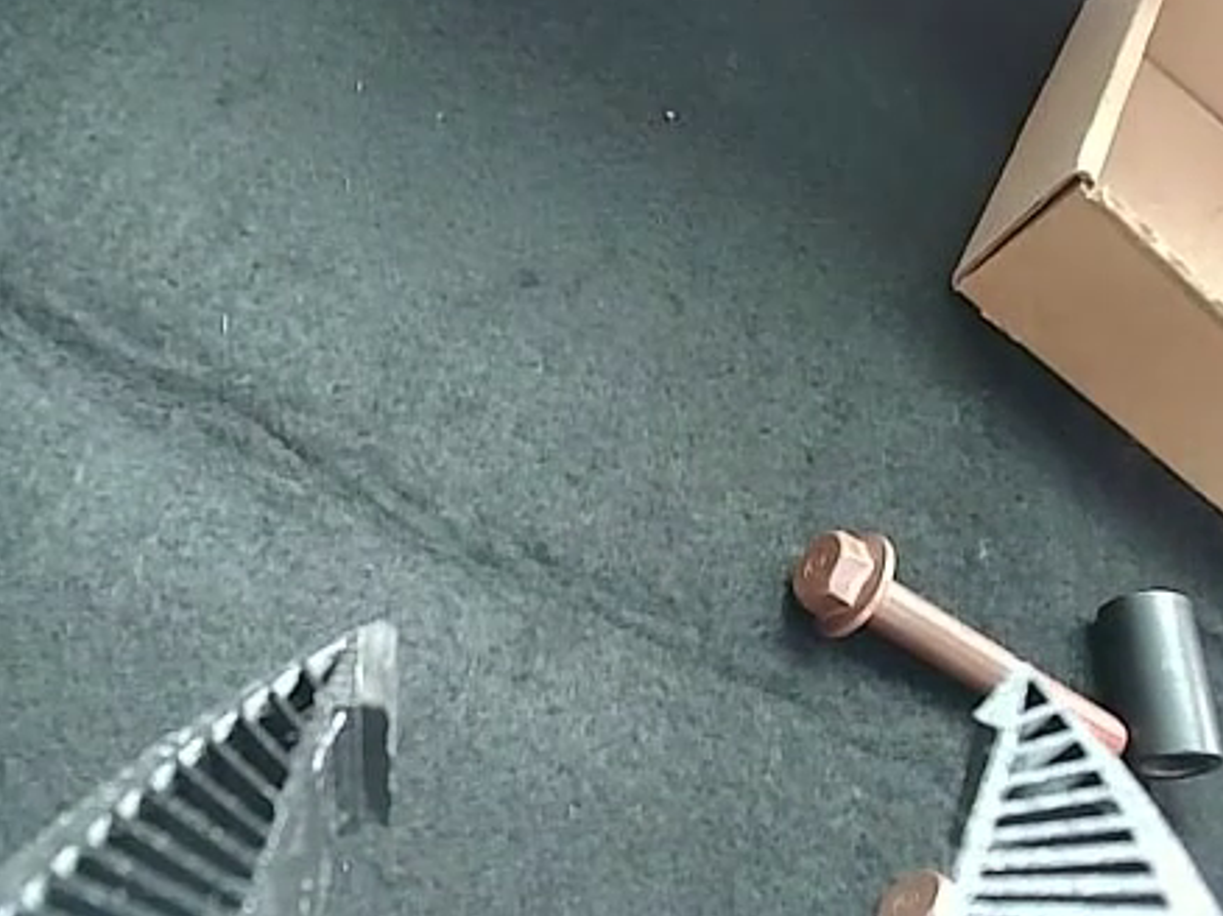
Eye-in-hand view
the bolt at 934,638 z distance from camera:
275 mm.
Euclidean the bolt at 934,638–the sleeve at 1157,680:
60 mm.
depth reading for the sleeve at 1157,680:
292 mm.
